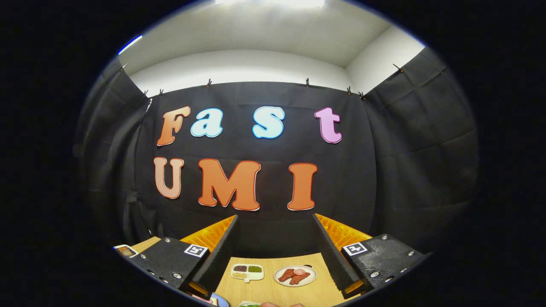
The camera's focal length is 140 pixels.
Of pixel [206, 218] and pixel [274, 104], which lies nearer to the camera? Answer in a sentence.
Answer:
Of pixel [206, 218] and pixel [274, 104], the one in front from the camera's view is pixel [206, 218].
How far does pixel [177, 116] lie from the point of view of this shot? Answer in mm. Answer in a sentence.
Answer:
The distance from the camera to pixel [177, 116] is 808 mm.
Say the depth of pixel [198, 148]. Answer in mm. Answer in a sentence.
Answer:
Relative to the camera, pixel [198, 148] sits at a depth of 759 mm.
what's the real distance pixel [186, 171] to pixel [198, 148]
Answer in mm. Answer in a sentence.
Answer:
Taking depth into account, pixel [186, 171] and pixel [198, 148] are 182 mm apart.
